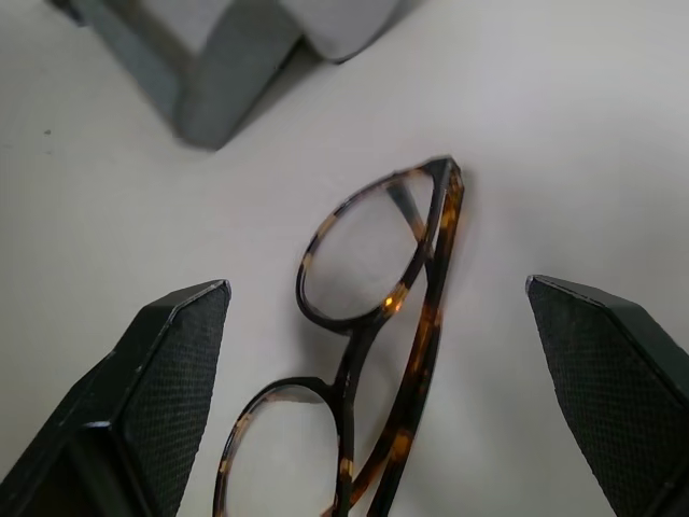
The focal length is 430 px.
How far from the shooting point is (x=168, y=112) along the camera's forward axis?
160mm

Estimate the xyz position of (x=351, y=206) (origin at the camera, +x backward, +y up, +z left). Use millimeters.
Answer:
(-138, 17, -4)

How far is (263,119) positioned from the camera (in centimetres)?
16.2

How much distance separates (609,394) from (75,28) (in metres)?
0.266

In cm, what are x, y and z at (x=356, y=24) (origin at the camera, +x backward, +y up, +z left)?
(-16.6, 9.2, -0.7)

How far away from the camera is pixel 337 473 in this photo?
108 millimetres

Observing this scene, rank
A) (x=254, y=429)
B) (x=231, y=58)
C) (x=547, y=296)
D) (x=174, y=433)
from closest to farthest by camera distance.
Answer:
(x=174, y=433) → (x=547, y=296) → (x=254, y=429) → (x=231, y=58)

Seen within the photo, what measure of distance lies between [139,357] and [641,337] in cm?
7.7

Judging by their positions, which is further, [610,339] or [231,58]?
[231,58]

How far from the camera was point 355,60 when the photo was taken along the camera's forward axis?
162 mm

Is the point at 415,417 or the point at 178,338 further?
the point at 415,417

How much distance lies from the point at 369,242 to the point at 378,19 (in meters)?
0.096

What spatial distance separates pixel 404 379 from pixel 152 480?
0.068 m

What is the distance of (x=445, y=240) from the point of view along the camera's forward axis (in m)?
0.125

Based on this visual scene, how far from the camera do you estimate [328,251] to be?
0.133m

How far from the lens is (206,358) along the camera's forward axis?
0.084m

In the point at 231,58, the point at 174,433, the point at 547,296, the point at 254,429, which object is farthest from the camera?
the point at 231,58

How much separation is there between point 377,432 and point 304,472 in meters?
0.022

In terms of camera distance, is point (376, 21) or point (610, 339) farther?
point (376, 21)

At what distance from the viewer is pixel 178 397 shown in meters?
0.071

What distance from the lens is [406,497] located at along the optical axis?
0.102 meters

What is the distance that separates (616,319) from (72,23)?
266 mm

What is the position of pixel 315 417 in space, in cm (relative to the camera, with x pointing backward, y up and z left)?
(-11.4, -4.3, 0.6)
